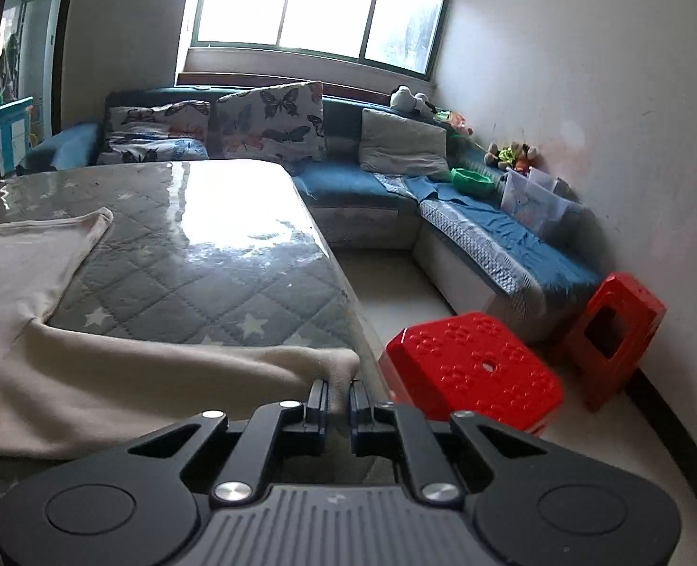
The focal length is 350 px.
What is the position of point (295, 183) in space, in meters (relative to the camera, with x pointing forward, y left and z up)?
(1.578, 0.242, 0.461)

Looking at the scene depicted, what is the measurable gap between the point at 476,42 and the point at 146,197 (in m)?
2.839

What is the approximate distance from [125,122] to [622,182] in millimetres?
2612

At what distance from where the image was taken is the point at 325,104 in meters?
1.975

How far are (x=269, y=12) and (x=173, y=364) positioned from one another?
303.9cm

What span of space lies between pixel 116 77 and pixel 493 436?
240.1 centimetres

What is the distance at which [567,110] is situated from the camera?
1.578 metres

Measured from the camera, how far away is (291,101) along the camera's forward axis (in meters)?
1.809

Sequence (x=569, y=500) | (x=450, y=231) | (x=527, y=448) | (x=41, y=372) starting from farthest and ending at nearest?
1. (x=450, y=231)
2. (x=41, y=372)
3. (x=527, y=448)
4. (x=569, y=500)

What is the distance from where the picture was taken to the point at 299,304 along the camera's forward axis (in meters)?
0.300

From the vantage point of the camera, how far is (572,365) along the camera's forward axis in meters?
1.365

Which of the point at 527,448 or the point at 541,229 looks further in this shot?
the point at 541,229

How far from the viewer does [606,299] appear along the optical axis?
114.5 centimetres

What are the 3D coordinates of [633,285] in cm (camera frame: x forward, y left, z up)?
(112.7, -120.1, 1.4)

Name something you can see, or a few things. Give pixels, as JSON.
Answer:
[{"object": "sleeve cuff", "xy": [337, 361]}]

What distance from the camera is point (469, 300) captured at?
1.422 meters

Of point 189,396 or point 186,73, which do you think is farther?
point 186,73

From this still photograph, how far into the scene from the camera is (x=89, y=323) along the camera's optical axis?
22.2 centimetres
